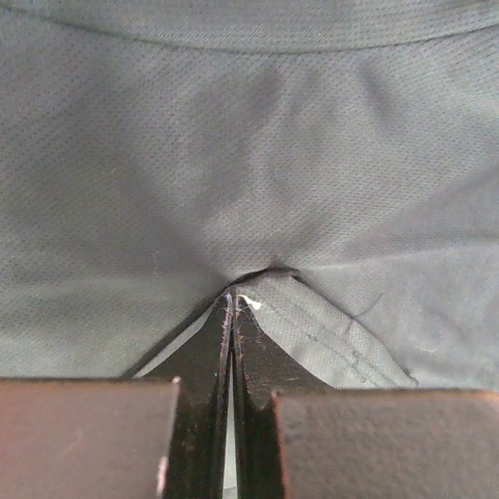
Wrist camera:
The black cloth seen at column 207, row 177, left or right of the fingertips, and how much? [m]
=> Left by 0.007m
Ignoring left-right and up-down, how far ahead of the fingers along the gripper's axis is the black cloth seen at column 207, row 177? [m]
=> 0.015m
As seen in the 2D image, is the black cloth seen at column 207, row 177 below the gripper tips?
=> No
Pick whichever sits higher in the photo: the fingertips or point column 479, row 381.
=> The fingertips
